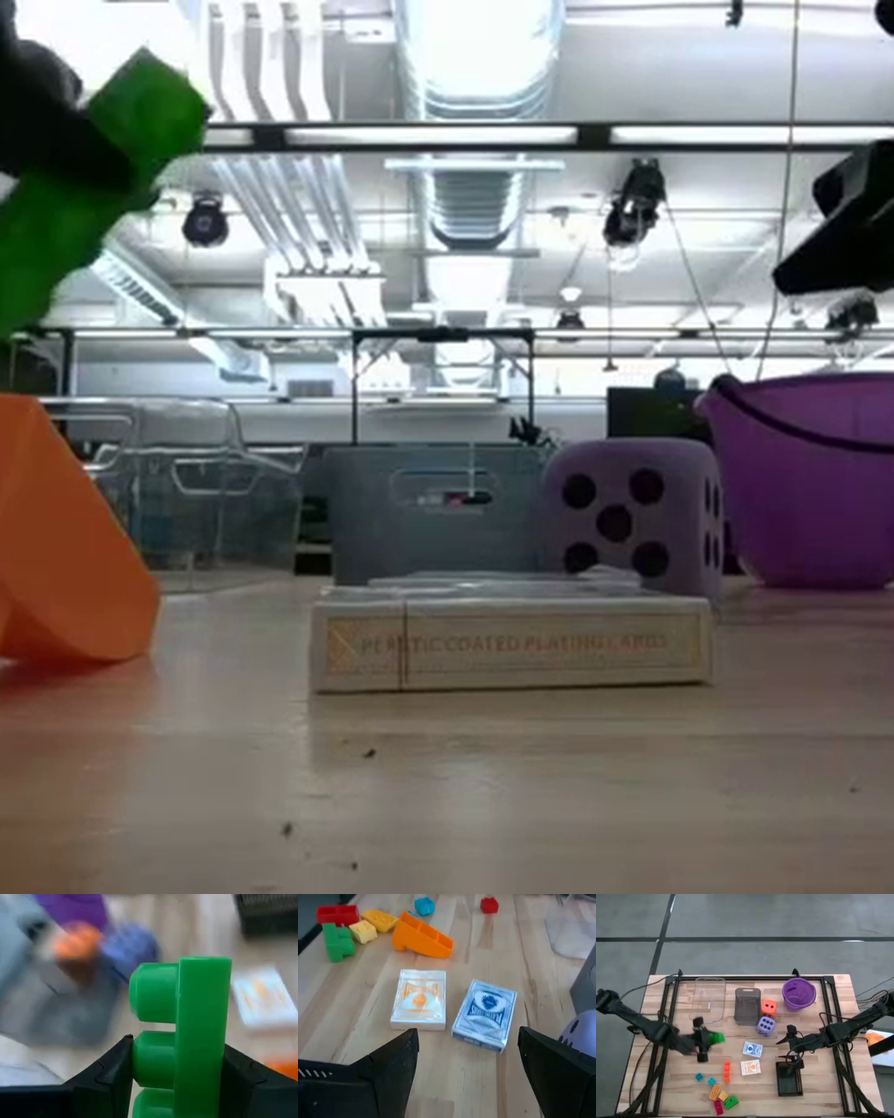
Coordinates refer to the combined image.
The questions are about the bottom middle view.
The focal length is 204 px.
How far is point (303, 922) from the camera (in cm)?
179.0
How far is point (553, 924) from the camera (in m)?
0.446
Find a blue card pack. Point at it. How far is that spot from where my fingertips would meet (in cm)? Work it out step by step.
Where the fingertips would meet: pixel (473, 1040), depth ≈ 10.9 cm
Blue card pack: pixel (485, 1012), depth ≈ 25.9 cm
Ahead = object depth - fingertip depth = 25.9 - 10.9 = 15.0 cm
Right of the fingertips ≈ 3.0 cm
Down from the fingertips ≈ -1.0 cm
Straight-line distance = sqrt(ahead^2 + right^2 + down^2) = sqrt(15.0^2 + 3.0^2 + (-1.0)^2) = 15.3 cm
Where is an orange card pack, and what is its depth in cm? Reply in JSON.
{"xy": [418, 998], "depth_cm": 26.7}
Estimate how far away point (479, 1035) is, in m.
0.238
